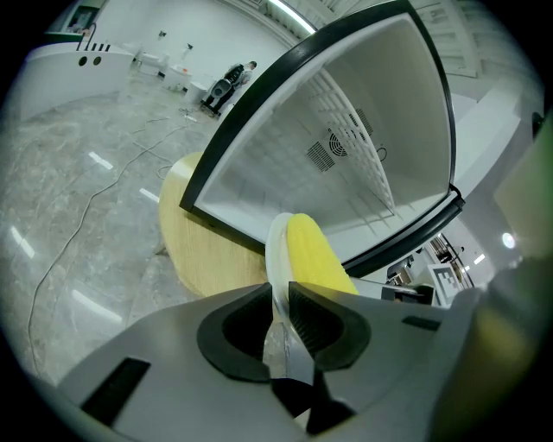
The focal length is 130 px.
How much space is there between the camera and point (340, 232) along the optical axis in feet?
1.283

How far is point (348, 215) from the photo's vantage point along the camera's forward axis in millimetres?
394

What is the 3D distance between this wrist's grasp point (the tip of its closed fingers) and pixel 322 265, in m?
0.040

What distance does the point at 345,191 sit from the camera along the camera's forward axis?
41.3 centimetres

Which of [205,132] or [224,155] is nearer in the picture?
[224,155]

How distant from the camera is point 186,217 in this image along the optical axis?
0.702 ft

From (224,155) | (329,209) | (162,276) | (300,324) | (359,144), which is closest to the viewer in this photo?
(300,324)

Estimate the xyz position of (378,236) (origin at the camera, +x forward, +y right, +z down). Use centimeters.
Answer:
(29.4, 26.7, 4.4)

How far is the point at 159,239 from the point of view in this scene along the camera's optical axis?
67.6cm

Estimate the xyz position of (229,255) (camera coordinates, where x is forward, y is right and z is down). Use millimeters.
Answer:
(240, -94, 71)

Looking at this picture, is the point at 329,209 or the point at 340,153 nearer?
the point at 340,153

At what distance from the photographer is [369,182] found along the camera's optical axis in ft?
1.053

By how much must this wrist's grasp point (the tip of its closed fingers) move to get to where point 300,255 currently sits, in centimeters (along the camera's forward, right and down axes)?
(1.9, 1.5, -1.6)

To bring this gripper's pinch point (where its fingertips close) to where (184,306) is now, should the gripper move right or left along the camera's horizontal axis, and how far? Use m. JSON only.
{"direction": "left", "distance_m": 0.057}

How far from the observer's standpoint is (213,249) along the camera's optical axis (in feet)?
0.734

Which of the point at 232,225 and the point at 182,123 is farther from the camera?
the point at 182,123

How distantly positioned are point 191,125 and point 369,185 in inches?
99.34

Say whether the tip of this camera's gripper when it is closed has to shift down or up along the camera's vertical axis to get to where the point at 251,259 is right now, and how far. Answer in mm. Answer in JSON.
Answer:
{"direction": "down", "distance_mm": 34}

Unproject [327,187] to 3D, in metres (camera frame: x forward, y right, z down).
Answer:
(0.407, 0.164, -0.105)

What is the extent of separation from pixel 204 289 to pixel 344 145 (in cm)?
43.1

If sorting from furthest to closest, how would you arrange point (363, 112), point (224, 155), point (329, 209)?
point (329, 209), point (363, 112), point (224, 155)

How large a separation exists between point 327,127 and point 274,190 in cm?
23.3

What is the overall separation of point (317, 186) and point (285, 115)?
22.7 cm

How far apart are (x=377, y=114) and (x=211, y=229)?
1.681ft

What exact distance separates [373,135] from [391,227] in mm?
270

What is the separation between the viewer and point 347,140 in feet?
0.792

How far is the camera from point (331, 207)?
453 millimetres
